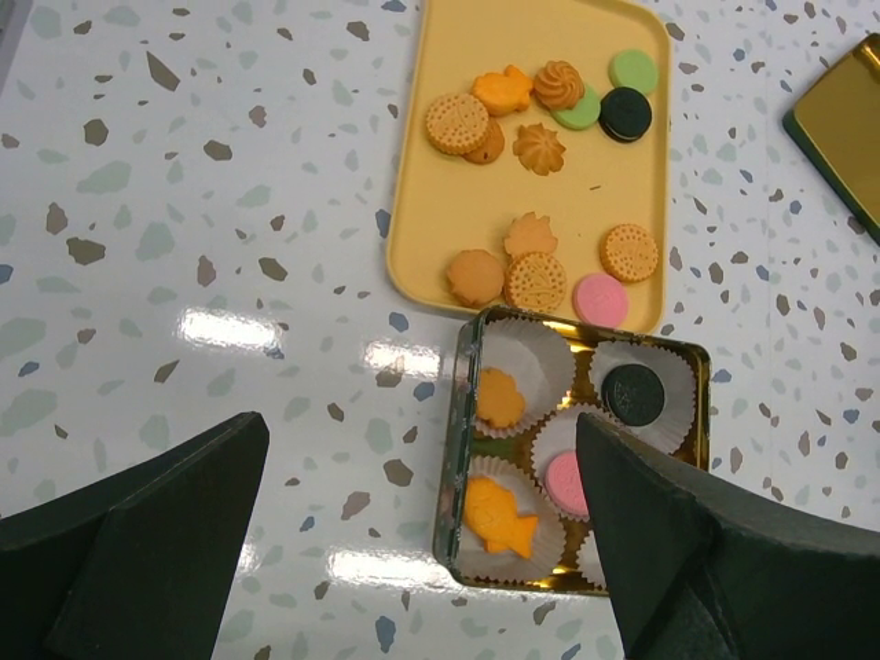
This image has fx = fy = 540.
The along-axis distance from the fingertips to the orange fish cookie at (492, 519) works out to 6 centimeters.
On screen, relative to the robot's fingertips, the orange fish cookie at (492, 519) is lower.
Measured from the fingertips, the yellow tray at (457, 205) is 28 centimeters away.
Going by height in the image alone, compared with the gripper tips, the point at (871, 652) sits lower.
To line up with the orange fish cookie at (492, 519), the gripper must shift right.
